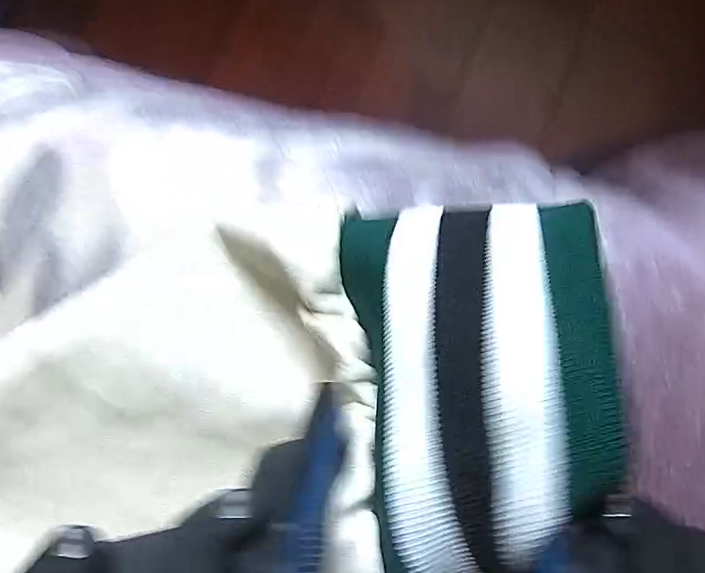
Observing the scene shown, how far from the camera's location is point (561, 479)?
3.38 inches

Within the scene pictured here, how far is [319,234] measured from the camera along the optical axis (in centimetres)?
12.2

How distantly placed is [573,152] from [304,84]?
14.76 inches

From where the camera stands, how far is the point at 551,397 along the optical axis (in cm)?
9.1

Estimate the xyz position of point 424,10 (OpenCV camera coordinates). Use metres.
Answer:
(0.088, -0.364, 0.668)

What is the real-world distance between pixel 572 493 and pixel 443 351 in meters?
0.03

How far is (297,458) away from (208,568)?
3.2 centimetres

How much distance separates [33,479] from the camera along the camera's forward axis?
0.14 meters

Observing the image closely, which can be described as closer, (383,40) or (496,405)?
(496,405)

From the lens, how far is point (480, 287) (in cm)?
10.0

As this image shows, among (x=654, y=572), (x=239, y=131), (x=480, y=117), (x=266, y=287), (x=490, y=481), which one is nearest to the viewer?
(x=654, y=572)

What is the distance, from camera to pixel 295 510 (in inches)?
3.37

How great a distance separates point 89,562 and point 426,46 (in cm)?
70.7

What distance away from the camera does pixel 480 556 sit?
89 mm

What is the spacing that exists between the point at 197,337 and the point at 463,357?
7.0 centimetres

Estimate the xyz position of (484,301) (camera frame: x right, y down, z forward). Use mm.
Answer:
(24, 3, 99)

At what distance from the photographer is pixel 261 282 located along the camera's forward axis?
0.13 metres

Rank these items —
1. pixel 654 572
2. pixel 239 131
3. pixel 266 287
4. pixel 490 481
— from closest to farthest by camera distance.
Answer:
pixel 654 572, pixel 490 481, pixel 266 287, pixel 239 131

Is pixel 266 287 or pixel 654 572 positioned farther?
pixel 266 287

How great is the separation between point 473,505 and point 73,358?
0.11 m

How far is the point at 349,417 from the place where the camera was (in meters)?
0.11

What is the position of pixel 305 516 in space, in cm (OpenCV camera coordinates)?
(-0.8, 3.7, 8.5)

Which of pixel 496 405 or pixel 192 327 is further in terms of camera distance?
pixel 192 327
